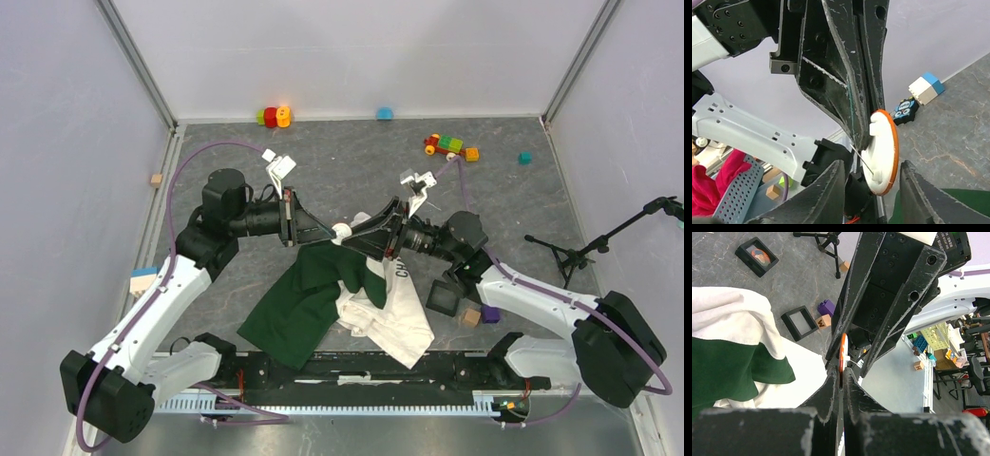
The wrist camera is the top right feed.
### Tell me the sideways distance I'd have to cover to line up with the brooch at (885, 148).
0.7 cm right

